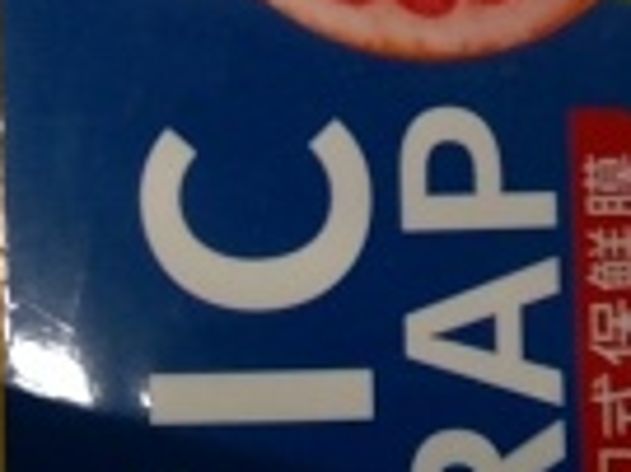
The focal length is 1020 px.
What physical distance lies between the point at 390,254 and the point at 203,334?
1.1cm

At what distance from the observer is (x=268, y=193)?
58 mm

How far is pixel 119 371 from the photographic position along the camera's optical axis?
0.058m

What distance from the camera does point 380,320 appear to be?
0.192ft

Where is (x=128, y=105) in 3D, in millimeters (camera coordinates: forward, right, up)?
(57, -11, 7)

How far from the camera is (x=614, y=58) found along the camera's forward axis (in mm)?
58

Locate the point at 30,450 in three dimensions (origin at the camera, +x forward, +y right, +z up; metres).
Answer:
(0.058, -0.016, -0.012)

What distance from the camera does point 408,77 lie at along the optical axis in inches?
2.27

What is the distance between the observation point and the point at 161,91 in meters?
0.057

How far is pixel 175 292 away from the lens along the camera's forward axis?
0.058 metres

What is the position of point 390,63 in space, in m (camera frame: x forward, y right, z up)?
(0.057, 0.004, 0.010)

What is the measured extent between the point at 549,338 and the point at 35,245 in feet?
0.097

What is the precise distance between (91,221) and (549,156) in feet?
0.086

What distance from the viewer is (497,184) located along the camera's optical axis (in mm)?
58

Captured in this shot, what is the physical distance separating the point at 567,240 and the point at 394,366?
12 millimetres

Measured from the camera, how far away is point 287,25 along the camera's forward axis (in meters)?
0.057

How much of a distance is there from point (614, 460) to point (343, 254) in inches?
0.75
